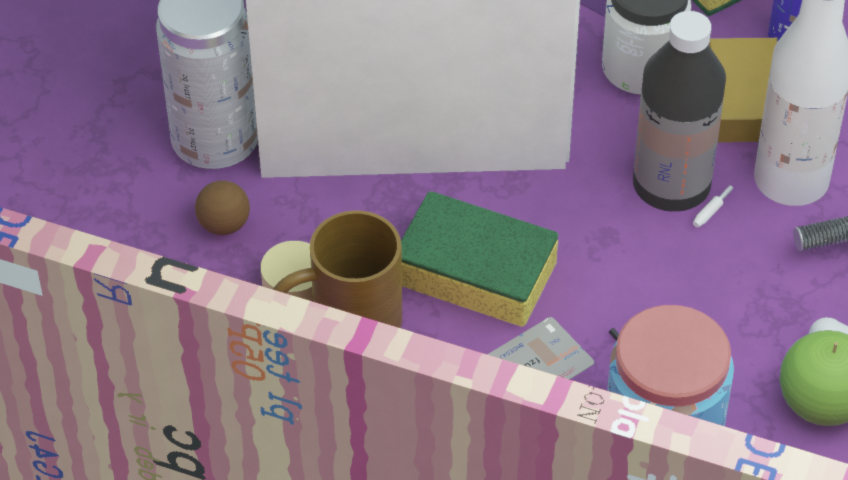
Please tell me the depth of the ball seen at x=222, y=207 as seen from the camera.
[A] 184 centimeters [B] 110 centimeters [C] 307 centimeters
A
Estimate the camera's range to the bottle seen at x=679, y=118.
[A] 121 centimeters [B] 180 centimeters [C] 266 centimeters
B
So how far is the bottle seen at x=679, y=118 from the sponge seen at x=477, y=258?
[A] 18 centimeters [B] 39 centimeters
A
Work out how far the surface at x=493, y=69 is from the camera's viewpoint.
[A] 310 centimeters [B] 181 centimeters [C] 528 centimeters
B
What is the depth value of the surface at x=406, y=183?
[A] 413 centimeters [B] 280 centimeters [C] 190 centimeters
C
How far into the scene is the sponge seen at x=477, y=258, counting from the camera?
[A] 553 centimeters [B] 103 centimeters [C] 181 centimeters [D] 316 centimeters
C
